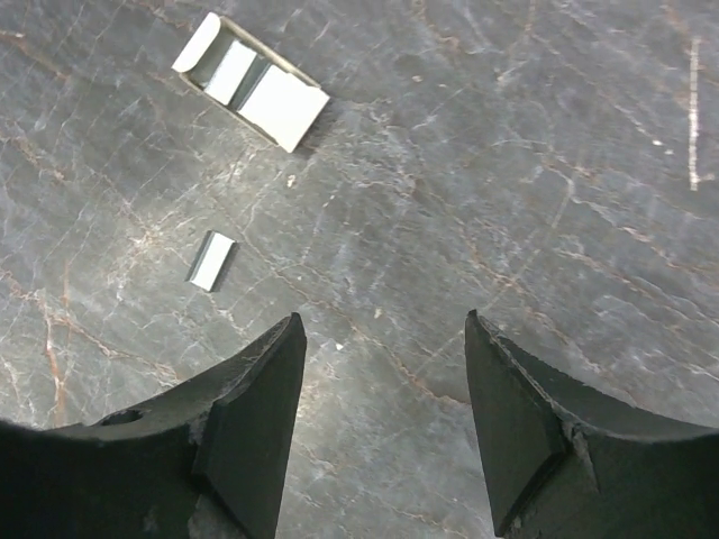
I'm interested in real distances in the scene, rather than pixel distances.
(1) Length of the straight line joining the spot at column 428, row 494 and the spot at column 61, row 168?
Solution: 23.1 cm
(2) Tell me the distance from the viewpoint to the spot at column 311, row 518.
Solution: 23.2 cm
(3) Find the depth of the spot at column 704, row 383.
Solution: 21.8 cm
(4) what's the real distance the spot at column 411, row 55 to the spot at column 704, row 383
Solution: 20.6 cm
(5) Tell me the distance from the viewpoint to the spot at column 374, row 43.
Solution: 22.2 cm
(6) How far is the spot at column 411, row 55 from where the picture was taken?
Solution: 22.1 cm
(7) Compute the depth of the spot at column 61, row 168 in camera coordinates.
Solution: 23.4 cm
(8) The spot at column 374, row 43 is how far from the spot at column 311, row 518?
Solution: 22.5 cm
